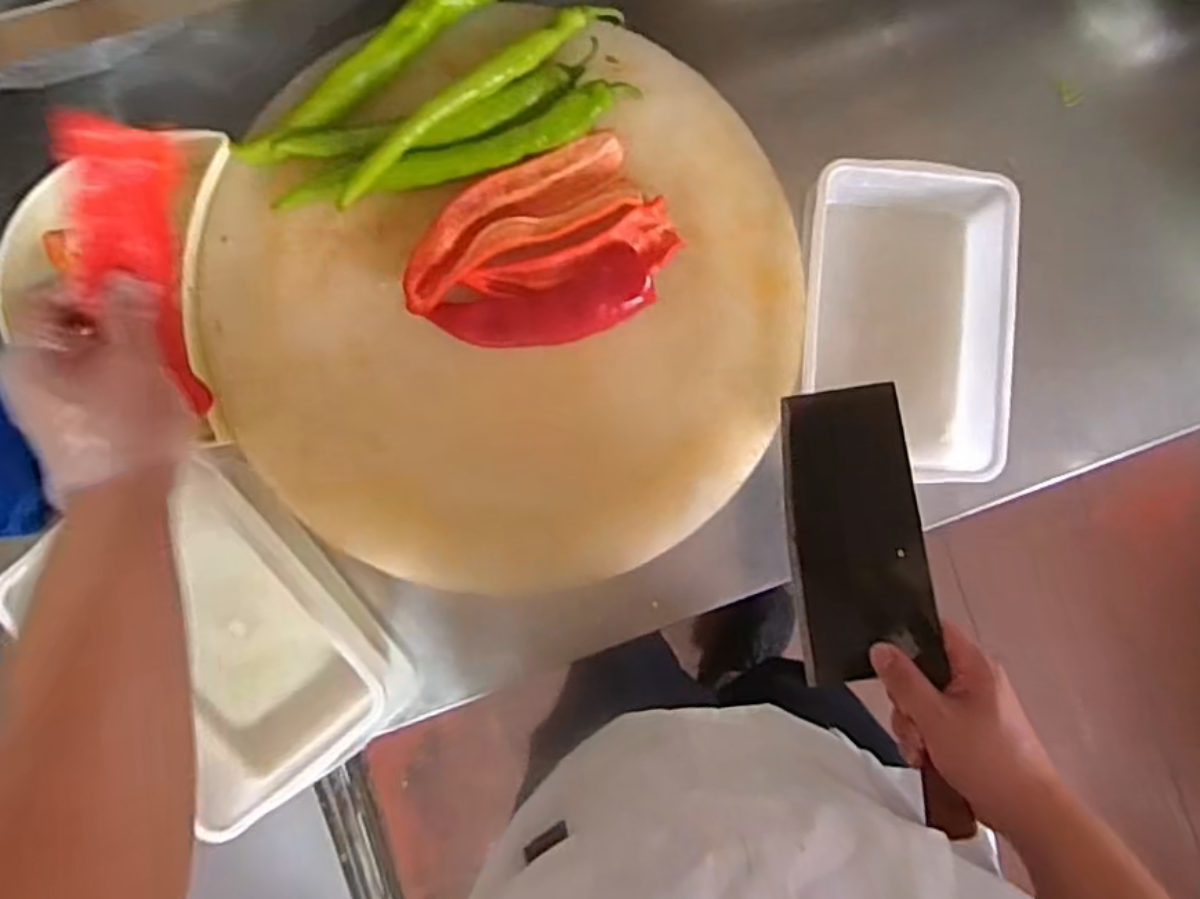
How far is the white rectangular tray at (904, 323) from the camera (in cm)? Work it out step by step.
Edge pixels: (930, 162), (918, 482)
True size ≈ 28.3 cm
Apparent size = √((930 - 918)² + (482 - 162)²) = 320 px
Focal length ≈ 800 px
Distance from the camera = focal length × true size / apparent size = 800 × 28.3 / 320 = 70.8 cm
